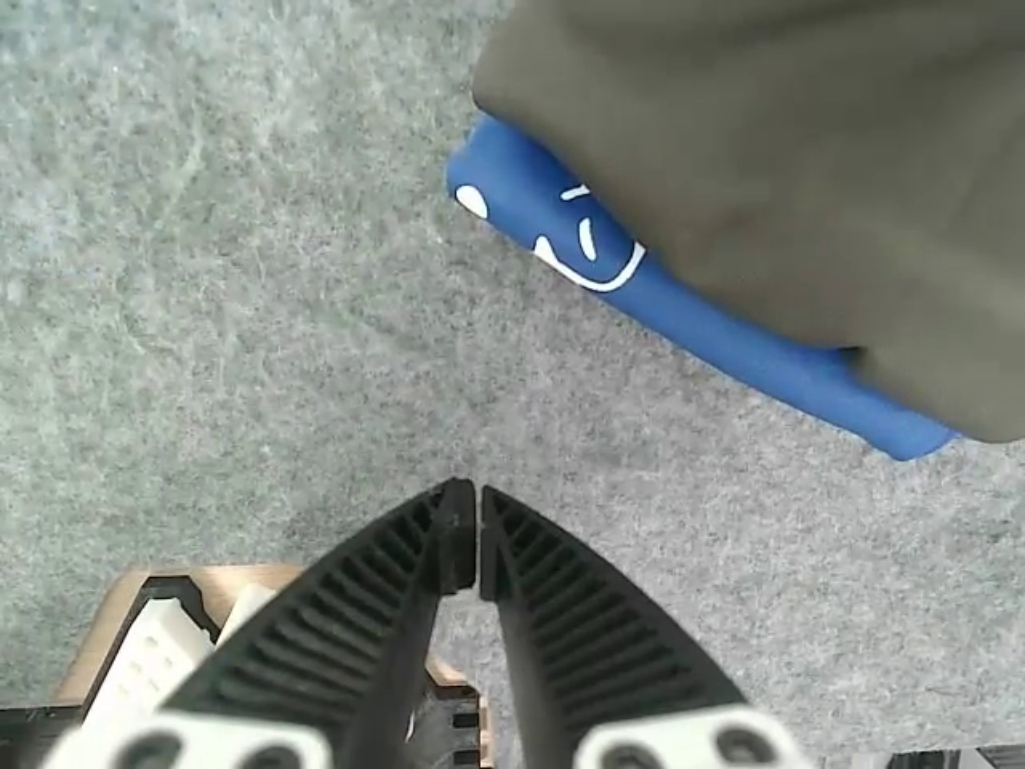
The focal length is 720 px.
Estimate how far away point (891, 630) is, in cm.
28.2
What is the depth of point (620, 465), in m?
0.251
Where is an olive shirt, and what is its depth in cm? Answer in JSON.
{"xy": [771, 177], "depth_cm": 15.3}
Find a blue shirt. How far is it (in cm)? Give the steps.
Position in the image: (723, 335)
Opposite edges: (459, 149), (921, 455)
Span in the image = √((921 - 459)² + (455 - 149)²) = 554 px
Real span ≈ 14.4 cm
Distance = focal length × real span / span in the image = 720 × 14.4 / 554 = 18.7 cm
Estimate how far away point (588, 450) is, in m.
0.248
